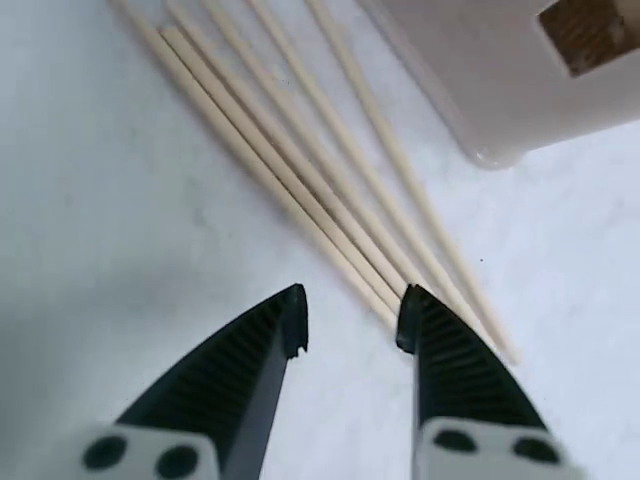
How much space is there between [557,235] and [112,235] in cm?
21.2

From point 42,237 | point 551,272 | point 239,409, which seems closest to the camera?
point 239,409

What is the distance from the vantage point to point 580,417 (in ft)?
0.759

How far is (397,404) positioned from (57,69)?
0.187 m

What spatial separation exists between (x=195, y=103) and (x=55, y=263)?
0.078 meters

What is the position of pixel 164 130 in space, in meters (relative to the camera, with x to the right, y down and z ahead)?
(-0.058, -0.040, 0.174)

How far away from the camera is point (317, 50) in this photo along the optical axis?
199 millimetres

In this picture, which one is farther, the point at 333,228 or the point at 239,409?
the point at 333,228

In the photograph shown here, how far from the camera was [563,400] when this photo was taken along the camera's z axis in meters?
0.228

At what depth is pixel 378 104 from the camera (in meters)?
0.205

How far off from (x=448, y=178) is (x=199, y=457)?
176 millimetres

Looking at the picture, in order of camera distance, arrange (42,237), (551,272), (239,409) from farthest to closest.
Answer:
(551,272) → (42,237) → (239,409)

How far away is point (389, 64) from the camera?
209mm

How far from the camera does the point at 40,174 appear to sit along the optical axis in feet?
0.521

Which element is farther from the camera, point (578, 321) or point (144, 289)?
point (578, 321)

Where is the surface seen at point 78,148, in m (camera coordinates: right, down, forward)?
(-0.085, -0.031, 0.164)

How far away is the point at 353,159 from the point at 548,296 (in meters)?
0.125

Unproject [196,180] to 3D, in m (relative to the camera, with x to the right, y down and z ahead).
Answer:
(-0.046, -0.021, 0.177)

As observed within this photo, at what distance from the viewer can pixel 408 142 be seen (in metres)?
0.209

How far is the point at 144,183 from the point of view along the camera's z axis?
6.70 inches

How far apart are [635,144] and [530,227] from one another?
0.098m

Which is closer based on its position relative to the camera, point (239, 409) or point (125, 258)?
point (239, 409)

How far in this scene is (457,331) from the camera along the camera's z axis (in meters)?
0.112
